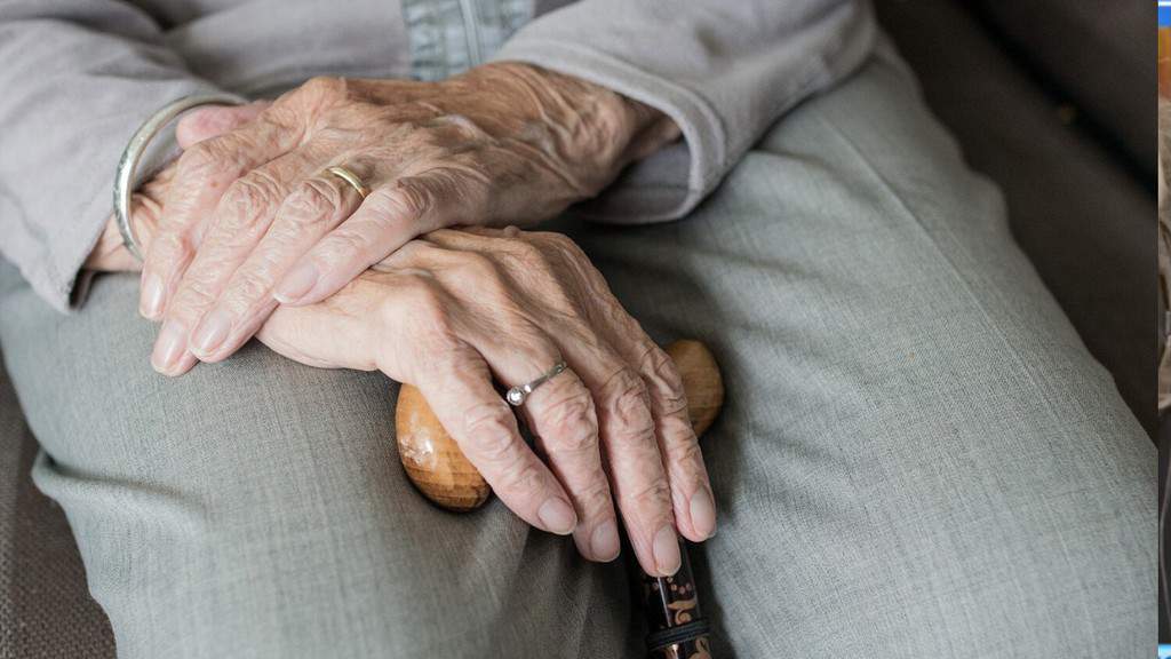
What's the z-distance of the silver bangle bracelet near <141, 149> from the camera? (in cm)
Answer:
Around 49.6 cm.
